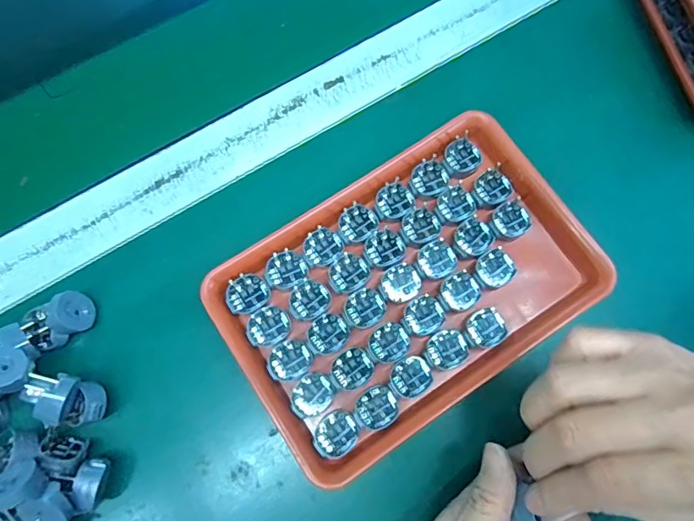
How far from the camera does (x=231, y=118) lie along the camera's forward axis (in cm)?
37.0

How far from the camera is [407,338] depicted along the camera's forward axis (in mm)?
313

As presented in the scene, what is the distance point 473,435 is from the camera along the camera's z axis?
32.2 cm

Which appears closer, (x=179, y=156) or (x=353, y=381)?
(x=353, y=381)

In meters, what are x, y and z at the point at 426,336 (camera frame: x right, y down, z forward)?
(0.053, 0.050, 0.314)

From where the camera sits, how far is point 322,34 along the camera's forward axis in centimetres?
101.7

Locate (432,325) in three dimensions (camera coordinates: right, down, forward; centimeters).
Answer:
(5.7, 4.3, 31.5)

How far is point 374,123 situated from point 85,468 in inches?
12.44

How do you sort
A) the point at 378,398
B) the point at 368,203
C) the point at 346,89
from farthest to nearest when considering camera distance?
1. the point at 346,89
2. the point at 368,203
3. the point at 378,398

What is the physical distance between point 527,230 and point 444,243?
60 mm

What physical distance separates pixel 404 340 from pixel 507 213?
0.377 feet

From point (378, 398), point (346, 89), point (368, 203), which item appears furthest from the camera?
point (346, 89)

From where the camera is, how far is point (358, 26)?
0.995 metres

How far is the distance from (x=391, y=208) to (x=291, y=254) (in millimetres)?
77

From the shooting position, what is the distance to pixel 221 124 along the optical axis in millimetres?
367

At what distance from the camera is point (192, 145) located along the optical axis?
14.31 inches

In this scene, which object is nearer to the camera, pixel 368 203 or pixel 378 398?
pixel 378 398

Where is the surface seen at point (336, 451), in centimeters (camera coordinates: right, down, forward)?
(-0.7, 11.8, 29.5)

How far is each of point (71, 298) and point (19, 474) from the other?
0.344 feet

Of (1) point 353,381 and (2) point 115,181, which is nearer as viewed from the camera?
(1) point 353,381

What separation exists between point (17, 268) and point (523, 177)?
0.363 meters

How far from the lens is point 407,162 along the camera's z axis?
33.9 centimetres

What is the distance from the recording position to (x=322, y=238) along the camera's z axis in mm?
330
